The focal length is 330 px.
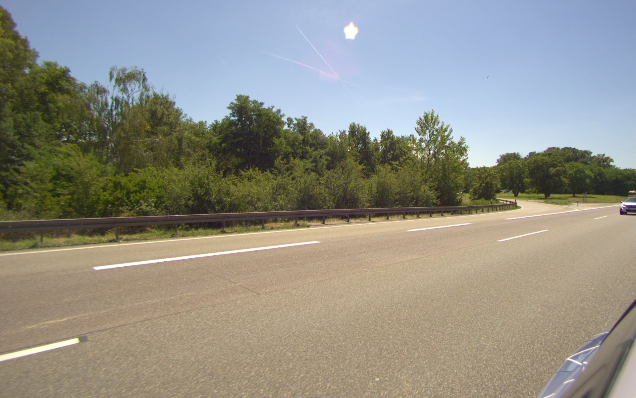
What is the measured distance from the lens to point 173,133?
1381 inches

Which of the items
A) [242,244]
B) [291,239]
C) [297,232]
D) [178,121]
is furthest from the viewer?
[178,121]

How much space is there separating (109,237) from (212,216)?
3619mm

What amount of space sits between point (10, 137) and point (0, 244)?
2711cm

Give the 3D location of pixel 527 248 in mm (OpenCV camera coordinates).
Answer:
(5939, 1441, 9155)

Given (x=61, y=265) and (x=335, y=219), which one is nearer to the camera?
(x=61, y=265)

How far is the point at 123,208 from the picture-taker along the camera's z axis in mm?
14694

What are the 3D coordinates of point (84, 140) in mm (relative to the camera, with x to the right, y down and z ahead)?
(-17292, -3963, 24783)

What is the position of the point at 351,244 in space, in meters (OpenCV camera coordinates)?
(1.14, 1.43, 9.89)

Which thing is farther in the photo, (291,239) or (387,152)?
(387,152)

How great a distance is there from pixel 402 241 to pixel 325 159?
32678mm

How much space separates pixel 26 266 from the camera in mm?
6874

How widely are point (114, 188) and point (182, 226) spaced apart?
9.69ft

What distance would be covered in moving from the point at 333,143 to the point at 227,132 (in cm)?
1527

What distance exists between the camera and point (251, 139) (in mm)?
36096

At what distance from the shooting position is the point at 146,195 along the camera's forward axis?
44.7ft

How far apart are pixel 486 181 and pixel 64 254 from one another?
2547 inches

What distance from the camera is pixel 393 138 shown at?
207ft

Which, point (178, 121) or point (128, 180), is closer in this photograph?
point (128, 180)

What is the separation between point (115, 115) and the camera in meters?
26.6

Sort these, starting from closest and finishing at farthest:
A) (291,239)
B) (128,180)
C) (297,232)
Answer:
(291,239) → (297,232) → (128,180)

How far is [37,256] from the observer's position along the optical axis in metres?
7.98

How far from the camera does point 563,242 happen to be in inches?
408
